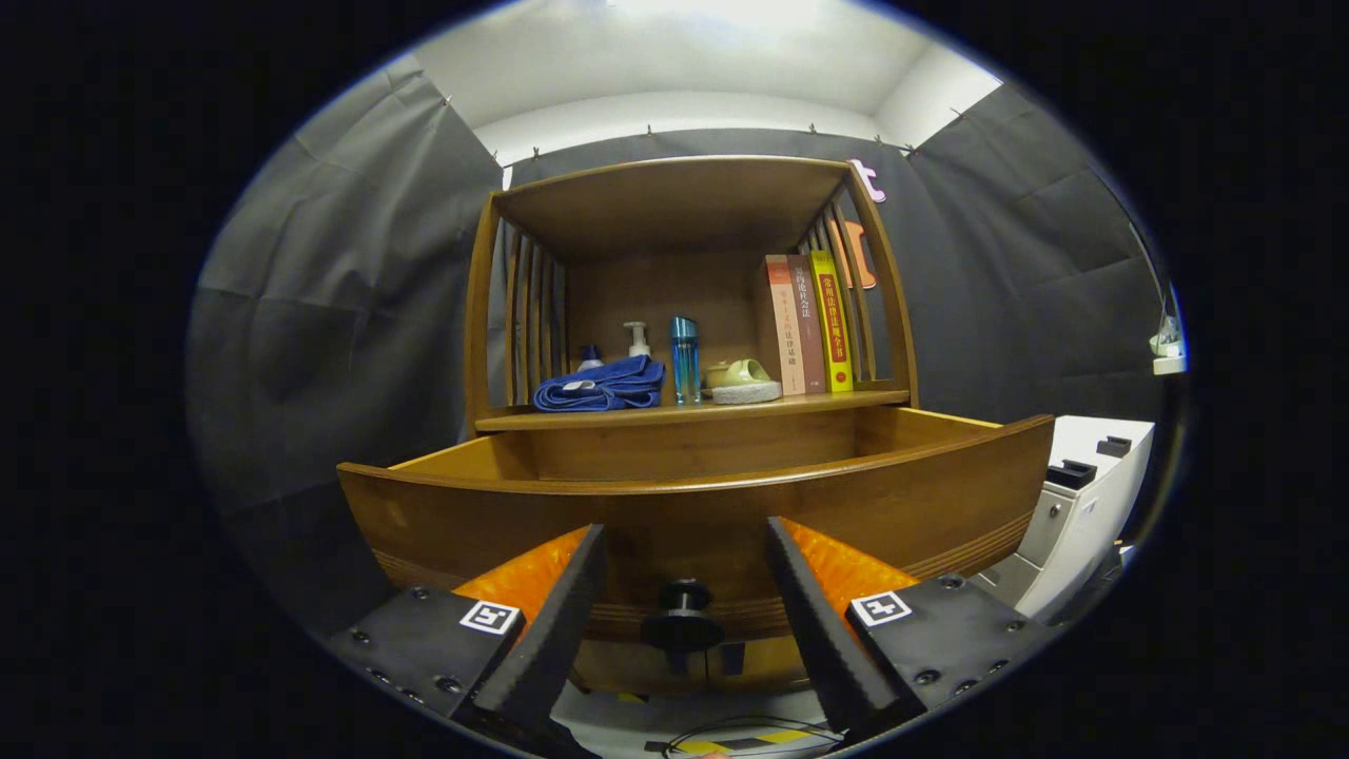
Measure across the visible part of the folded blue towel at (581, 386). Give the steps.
Real size ≈ 20.1 cm
Endpoints: (535, 390), (662, 379)
Size in the image = √((662 − 535)² + (390 − 379)²) = 127 px
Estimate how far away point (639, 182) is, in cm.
44.0
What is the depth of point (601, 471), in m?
0.473
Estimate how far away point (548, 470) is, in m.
0.479
